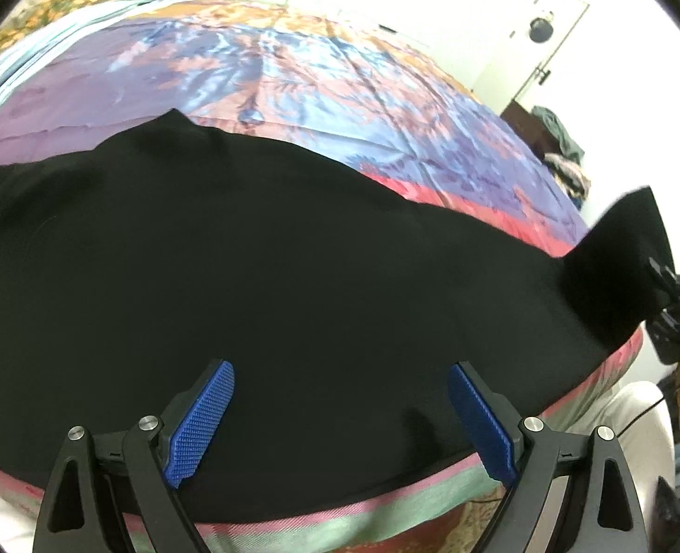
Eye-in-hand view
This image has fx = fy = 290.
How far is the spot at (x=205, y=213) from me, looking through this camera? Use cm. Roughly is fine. 14 cm
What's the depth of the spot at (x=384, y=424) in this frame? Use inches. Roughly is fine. 4 in
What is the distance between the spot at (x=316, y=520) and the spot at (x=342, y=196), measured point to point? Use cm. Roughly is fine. 19 cm
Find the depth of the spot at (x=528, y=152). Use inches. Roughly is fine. 25 in
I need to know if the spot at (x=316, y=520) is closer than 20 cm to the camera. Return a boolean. True
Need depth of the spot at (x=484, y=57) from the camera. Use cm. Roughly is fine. 203 cm
